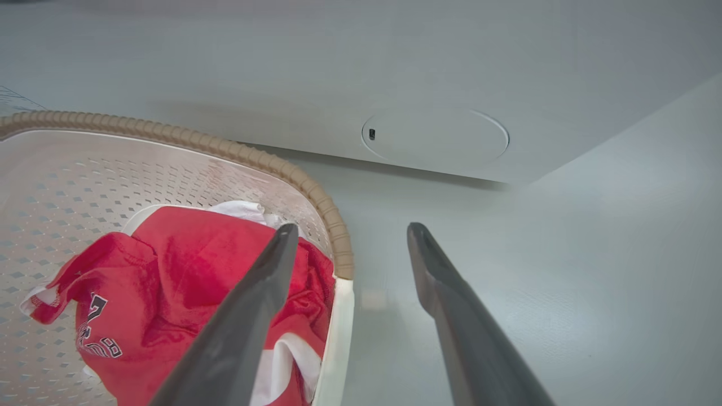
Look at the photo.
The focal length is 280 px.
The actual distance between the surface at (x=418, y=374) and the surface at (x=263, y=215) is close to 8 in.
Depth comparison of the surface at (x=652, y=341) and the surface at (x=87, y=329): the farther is the surface at (x=652, y=341).
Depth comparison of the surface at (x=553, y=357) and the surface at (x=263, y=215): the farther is the surface at (x=553, y=357).
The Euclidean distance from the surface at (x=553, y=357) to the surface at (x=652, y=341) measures 4 in.
